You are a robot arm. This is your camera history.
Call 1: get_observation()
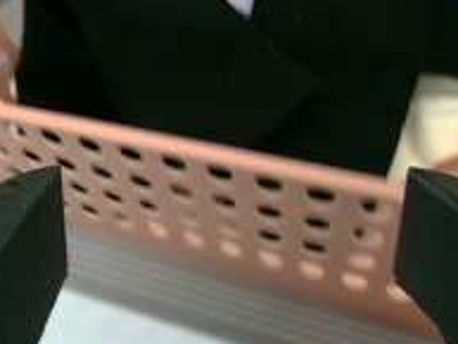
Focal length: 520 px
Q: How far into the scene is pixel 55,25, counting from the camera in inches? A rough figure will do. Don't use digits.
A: eight inches
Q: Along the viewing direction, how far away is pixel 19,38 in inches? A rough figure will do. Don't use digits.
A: nine inches
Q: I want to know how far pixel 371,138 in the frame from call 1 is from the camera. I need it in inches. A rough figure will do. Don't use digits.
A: nine inches
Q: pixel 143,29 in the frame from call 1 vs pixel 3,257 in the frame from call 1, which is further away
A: pixel 143,29 in the frame from call 1
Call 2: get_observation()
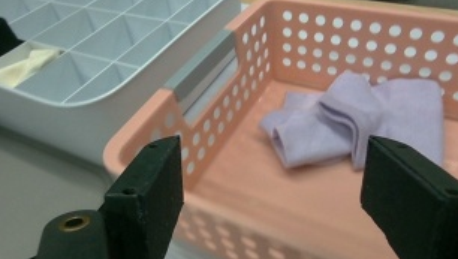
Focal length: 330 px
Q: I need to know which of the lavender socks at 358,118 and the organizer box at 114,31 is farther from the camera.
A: the organizer box
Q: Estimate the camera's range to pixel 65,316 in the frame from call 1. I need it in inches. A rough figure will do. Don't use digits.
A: eight inches
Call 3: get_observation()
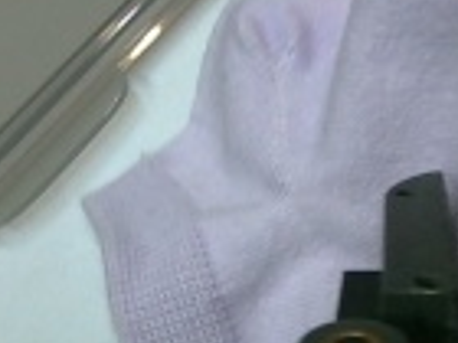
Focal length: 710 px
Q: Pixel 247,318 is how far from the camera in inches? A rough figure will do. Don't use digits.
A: four inches
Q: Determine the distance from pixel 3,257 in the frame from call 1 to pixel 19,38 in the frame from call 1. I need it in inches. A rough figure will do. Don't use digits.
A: eight inches
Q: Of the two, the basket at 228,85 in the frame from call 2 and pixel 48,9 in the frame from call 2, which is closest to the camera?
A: the basket at 228,85 in the frame from call 2
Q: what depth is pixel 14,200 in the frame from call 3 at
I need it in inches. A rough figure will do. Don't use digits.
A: seven inches
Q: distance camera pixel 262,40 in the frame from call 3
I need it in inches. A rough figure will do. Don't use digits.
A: five inches
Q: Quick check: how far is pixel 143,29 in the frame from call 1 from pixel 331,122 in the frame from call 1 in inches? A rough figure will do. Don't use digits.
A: four inches
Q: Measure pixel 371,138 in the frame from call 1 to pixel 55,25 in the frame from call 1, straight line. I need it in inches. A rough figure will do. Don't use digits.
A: six inches
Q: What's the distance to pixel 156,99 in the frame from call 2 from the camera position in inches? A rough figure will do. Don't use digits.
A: eight inches
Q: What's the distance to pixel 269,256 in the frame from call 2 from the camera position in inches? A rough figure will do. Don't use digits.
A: six inches
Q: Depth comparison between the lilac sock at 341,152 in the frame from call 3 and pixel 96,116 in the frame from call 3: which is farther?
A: pixel 96,116 in the frame from call 3
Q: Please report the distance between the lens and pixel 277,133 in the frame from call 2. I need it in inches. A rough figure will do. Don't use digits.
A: ten inches
